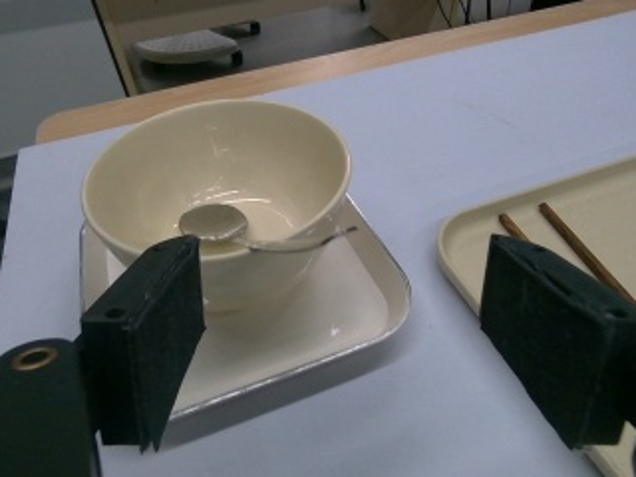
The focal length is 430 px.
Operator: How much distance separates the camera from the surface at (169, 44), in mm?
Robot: I'd say 1668 mm.
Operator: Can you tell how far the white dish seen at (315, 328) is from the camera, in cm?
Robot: About 20.9 cm.
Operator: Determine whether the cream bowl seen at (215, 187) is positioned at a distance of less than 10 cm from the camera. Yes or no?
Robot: no
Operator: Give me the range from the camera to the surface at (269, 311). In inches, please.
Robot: Depth: 8.5 in.
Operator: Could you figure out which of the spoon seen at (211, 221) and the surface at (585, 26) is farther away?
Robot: I'd go with the surface at (585, 26).
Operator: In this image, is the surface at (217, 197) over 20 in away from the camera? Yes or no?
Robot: no
